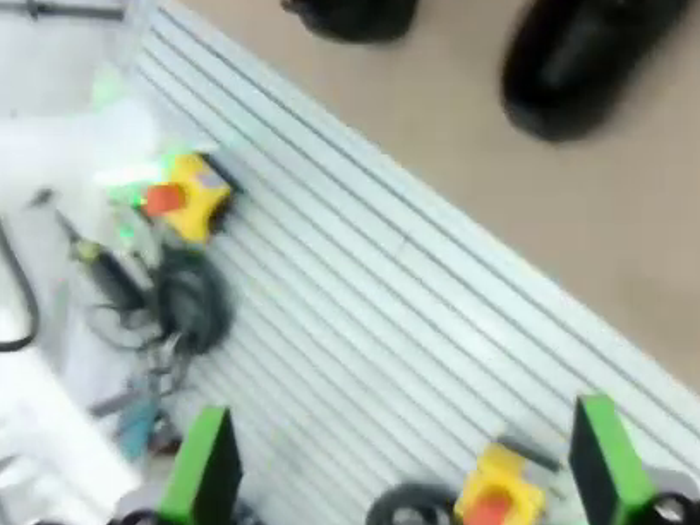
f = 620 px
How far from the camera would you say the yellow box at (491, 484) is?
56.1 cm
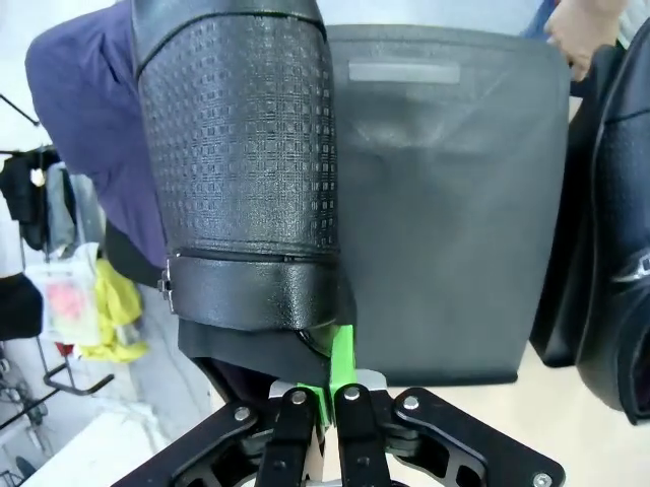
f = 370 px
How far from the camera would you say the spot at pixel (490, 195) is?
21.0 cm
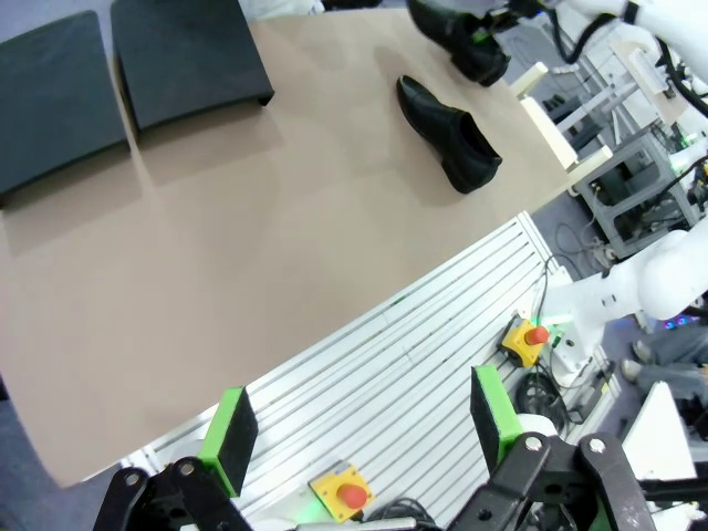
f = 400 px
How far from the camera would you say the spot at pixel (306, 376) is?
66.2 cm
